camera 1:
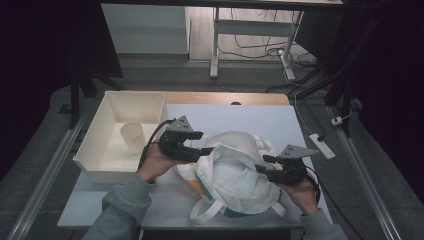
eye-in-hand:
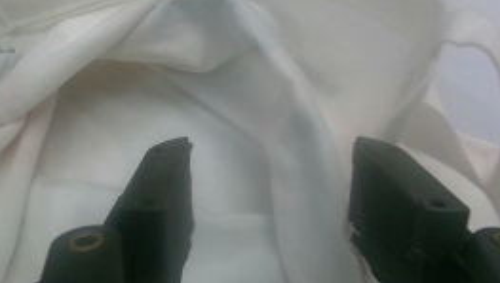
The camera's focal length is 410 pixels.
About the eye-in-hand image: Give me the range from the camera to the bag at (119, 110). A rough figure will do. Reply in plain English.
The bag at (119, 110) has a depth from the camera of 26 cm.
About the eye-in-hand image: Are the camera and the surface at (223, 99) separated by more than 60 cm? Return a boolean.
False
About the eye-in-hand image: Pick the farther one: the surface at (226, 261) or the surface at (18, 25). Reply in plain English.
Between the surface at (226, 261) and the surface at (18, 25), the greater distance from the camera belongs to the surface at (18, 25).
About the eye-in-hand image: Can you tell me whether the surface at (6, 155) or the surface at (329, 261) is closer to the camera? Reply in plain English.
Comparing how far the surface at (6, 155) and the surface at (329, 261) are from the camera, the nearer is the surface at (329, 261).
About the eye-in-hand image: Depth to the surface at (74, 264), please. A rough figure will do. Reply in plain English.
Seen from the camera, the surface at (74, 264) lies at a depth of 6 cm.
